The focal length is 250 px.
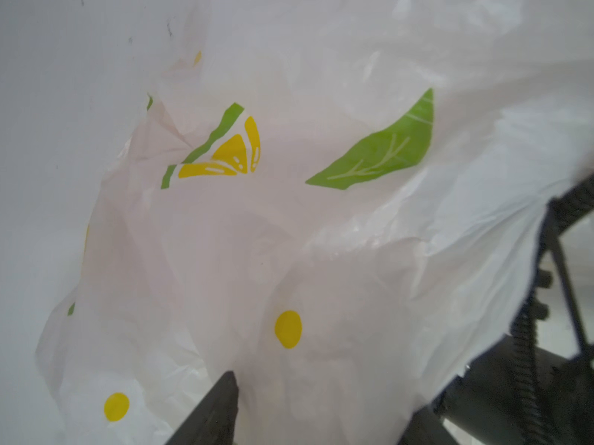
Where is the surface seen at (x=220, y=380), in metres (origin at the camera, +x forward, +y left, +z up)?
(0.079, 0.025, -0.048)

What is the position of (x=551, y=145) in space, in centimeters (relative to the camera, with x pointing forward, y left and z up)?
(7.2, -7.0, 2.0)

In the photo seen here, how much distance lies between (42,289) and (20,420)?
0.112 m

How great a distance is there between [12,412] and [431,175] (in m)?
0.377

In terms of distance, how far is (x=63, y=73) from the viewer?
0.254 meters

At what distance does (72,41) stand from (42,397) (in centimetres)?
33.2

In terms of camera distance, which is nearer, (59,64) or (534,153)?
(534,153)

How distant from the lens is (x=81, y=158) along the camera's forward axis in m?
0.244

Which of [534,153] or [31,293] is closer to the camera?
[534,153]

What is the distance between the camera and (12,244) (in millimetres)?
231

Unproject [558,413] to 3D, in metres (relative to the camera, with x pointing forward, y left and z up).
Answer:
(0.105, -0.109, -0.075)

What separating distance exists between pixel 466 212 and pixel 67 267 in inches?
12.44

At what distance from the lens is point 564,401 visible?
10.5cm

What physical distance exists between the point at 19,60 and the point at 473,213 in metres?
0.413

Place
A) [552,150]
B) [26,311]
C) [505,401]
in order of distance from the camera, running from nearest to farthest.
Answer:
1. [552,150]
2. [505,401]
3. [26,311]

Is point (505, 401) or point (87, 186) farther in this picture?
point (87, 186)

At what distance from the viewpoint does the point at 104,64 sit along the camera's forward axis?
10.10 inches

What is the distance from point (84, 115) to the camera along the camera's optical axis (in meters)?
0.249

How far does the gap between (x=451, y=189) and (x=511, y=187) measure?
1.6 cm

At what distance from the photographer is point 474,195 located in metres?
0.074

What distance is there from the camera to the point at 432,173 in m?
0.075

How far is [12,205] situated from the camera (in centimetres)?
23.5

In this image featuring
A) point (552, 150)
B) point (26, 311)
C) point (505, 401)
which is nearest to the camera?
point (552, 150)
